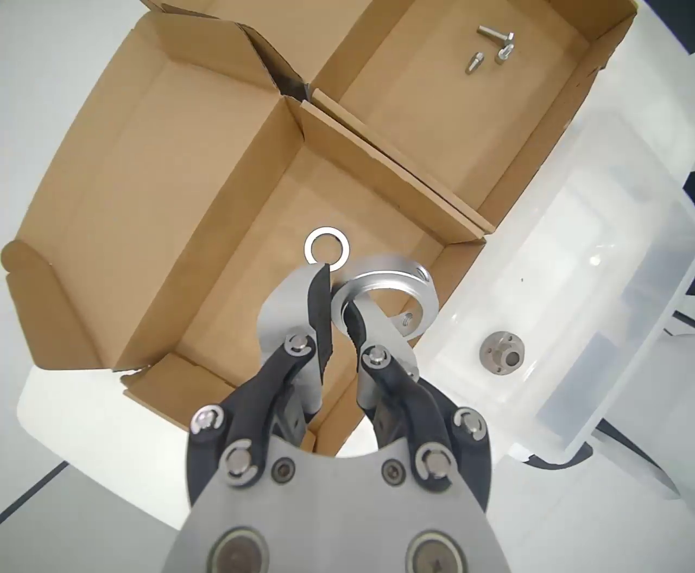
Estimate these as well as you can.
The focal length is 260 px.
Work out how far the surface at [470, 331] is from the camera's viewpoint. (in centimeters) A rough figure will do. 32 centimeters
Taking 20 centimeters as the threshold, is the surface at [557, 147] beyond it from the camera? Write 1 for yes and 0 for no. 1
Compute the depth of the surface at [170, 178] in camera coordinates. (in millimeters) 251 millimeters
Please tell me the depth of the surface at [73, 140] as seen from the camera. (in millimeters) 299 millimeters
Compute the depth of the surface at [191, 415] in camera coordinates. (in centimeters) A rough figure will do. 26 centimeters
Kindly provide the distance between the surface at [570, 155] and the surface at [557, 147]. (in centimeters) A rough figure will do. 2 centimeters
